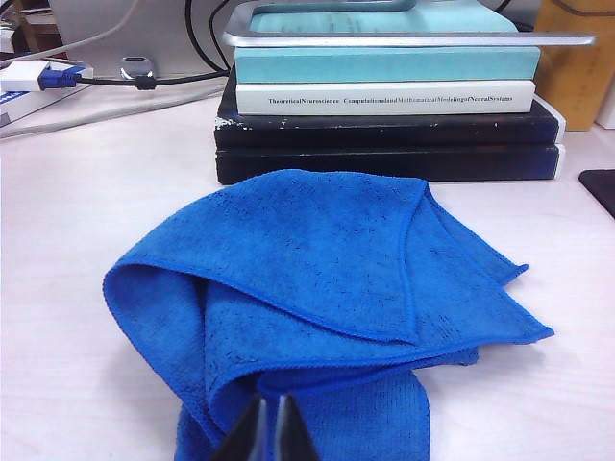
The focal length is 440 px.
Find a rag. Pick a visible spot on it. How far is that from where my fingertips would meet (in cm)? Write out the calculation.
Where the fingertips would meet: pixel (272, 399), depth ≈ 9.6 cm
Rag: pixel (318, 298), depth ≈ 22.8 cm
Forward = object depth - fingertip depth = 22.8 - 9.6 = 13.2 cm
Right of the fingertips ≈ 1.2 cm
Down from the fingertips ≈ -0.1 cm
Total distance = √(forward² + right² + down²) = √(13.2² + 1.2² + (-0.1)²) = 13.3 cm
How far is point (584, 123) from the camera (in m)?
0.46
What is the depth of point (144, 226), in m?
0.33
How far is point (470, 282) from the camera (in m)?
0.27
